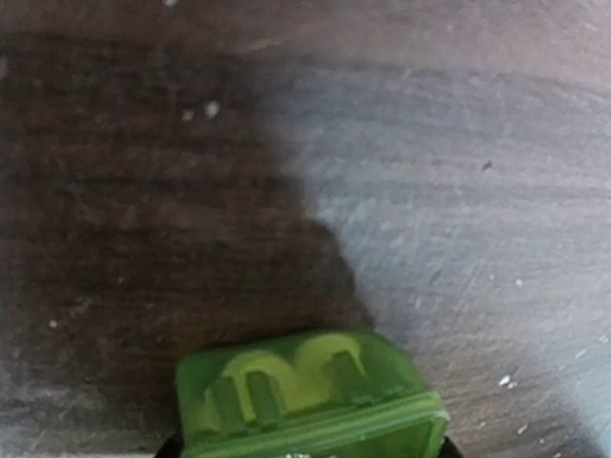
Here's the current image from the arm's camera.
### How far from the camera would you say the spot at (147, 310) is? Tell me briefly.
Roughly 7.7 cm from the viewpoint.

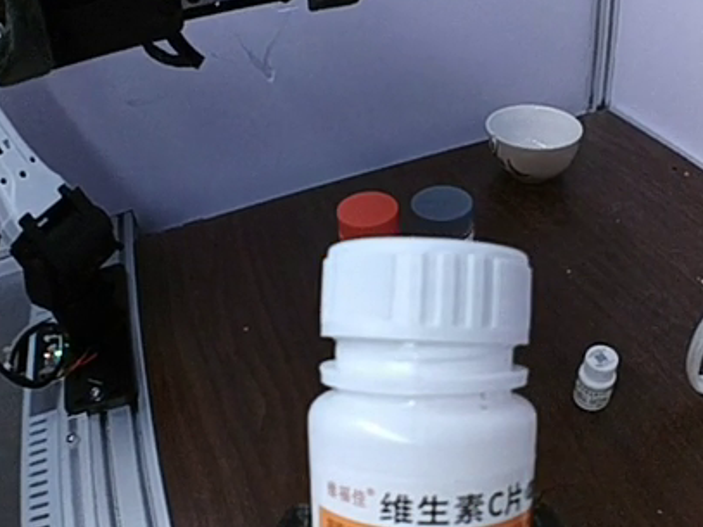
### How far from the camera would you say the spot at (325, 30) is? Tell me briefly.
Roughly 67.7 cm from the viewpoint.

